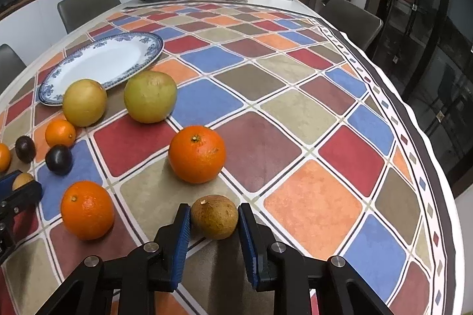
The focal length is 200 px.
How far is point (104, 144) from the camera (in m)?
0.169
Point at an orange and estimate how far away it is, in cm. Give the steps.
Position in the image: (197, 150)
Edge pixels: (170, 143), (223, 166)
Apparent size = √((223 - 170)² + (166 - 143)²) = 58 px
True size ≈ 3.9 cm
Distance = focal length × true size / apparent size = 200 × 3.9 / 58 = 13.4 cm
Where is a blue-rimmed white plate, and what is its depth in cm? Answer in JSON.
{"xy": [110, 60], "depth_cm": 26.8}
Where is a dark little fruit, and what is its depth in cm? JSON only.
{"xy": [59, 158], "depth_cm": 13.7}
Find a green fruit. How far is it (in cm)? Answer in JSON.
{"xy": [150, 92], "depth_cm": 15.3}
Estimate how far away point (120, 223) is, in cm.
12.7
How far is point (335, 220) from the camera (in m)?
0.130
